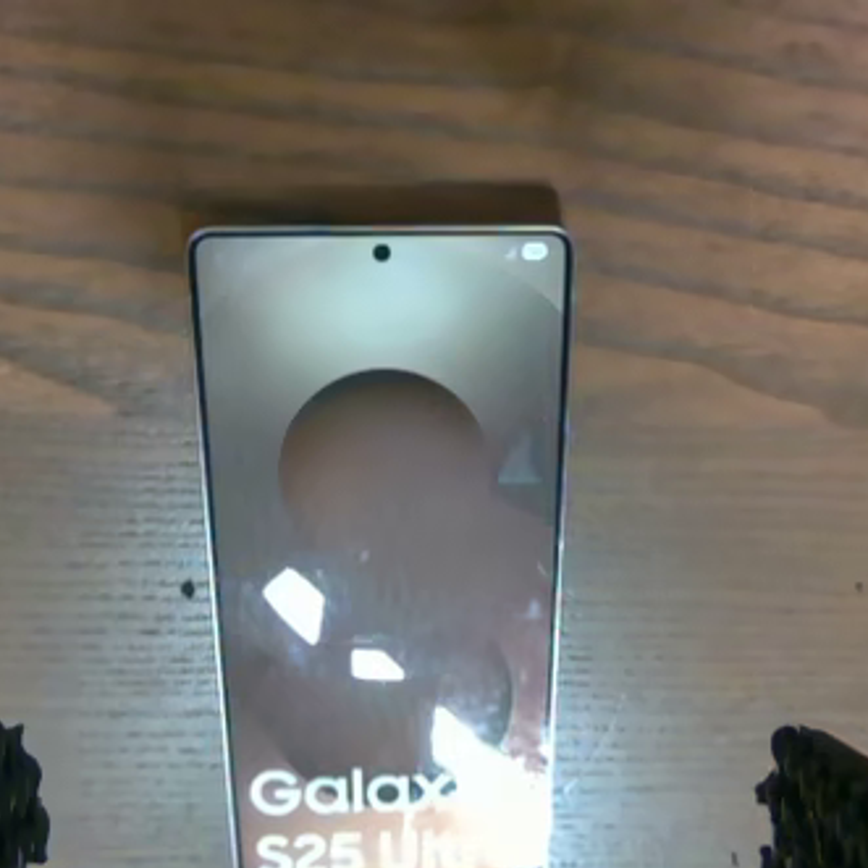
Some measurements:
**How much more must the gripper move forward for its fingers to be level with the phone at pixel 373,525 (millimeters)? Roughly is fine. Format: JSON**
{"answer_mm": 93}

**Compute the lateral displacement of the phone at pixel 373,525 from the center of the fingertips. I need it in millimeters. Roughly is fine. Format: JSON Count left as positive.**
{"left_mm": 10}

